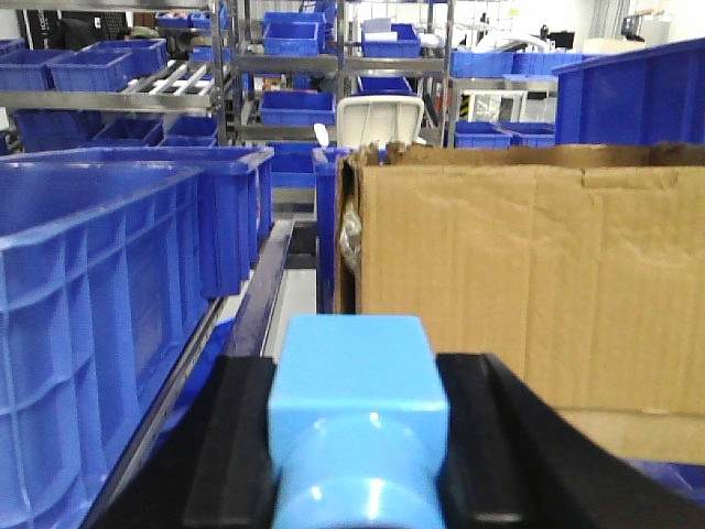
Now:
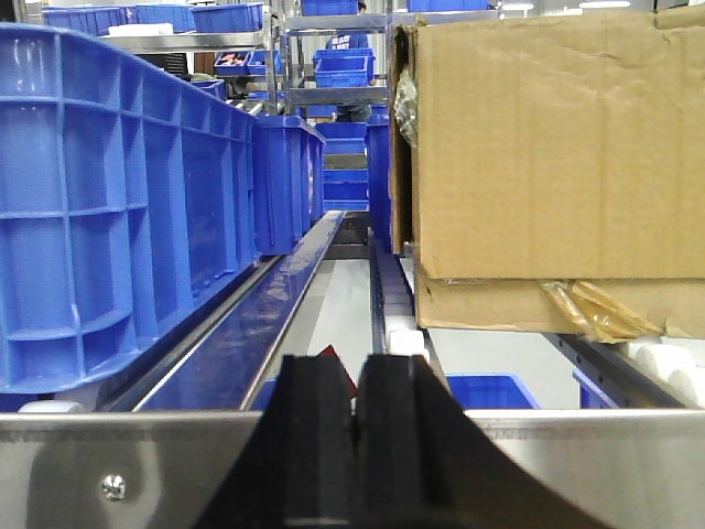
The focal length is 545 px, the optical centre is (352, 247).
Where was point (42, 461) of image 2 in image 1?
out of view
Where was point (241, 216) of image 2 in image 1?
[187, 276]
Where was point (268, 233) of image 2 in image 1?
[214, 276]
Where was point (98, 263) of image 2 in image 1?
[45, 434]
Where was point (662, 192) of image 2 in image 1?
[580, 332]
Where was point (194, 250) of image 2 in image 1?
[139, 347]
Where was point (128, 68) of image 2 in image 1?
[73, 234]
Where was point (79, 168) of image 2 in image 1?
[25, 356]
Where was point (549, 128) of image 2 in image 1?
[483, 270]
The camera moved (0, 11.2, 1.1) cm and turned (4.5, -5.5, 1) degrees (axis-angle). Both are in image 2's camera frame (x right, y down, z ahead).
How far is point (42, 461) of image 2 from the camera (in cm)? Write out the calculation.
Match in image 1: out of view, so can't triangulate
Estimated depth: about 16.8 cm
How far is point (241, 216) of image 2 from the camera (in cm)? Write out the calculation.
Match in image 1: (187, 276)
Lens distortion: small
Without the rotation = (187, 276) rotated by (-4.5, 5.5, -1) degrees = (243, 320)
Shift in y = 320 - 216 = 104 px
Pixels from centre = 320 - 247 = 73 px
Depth = (focal length * move down - pixels from centre * move ahead) / shift = (545 * 11.2 - 73 * 1.1) / 104 = (6104 - 80.3) / 104 = 6023.7 / 104 = 57.9 cm
